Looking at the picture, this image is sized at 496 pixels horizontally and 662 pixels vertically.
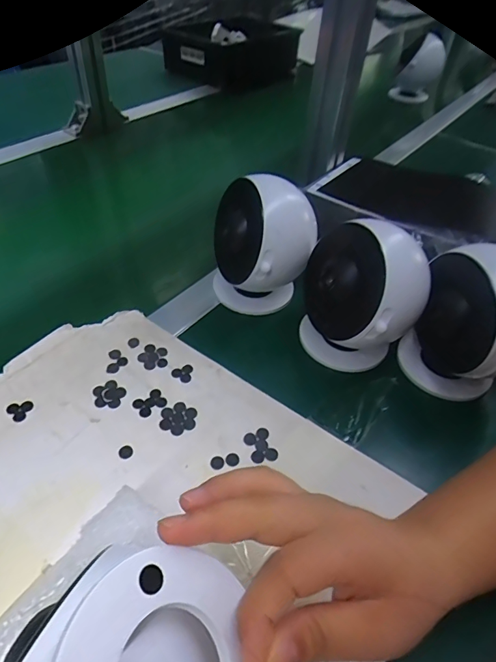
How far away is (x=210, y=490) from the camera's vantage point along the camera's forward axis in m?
0.195

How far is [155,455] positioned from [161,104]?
2.969ft

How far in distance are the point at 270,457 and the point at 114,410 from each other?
13.2 centimetres

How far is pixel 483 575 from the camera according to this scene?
23.0 cm

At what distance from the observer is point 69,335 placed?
401mm

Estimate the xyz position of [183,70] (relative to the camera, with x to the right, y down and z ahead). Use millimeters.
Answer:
(-149, -608, 1012)

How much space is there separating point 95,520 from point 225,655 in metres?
0.123

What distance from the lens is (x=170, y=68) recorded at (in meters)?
1.034

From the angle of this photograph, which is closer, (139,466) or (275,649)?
(275,649)

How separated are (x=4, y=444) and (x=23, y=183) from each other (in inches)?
40.68

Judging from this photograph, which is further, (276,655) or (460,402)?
(460,402)

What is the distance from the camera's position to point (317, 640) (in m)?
0.172

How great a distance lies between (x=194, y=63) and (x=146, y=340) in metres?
0.845

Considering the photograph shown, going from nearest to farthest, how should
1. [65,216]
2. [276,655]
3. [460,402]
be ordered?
[276,655], [460,402], [65,216]

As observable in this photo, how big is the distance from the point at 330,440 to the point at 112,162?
27.31 inches

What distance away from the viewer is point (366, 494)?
319mm

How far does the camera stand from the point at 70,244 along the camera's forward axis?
1.251m

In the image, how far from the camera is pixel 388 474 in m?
0.330

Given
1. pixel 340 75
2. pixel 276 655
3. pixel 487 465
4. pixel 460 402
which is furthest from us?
pixel 340 75

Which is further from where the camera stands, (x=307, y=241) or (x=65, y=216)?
(x=65, y=216)

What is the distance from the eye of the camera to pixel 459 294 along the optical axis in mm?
347

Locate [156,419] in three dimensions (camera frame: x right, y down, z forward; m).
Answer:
(-0.074, 0.072, 0.351)

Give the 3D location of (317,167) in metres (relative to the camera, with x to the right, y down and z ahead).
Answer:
(0.085, -0.201, 0.535)
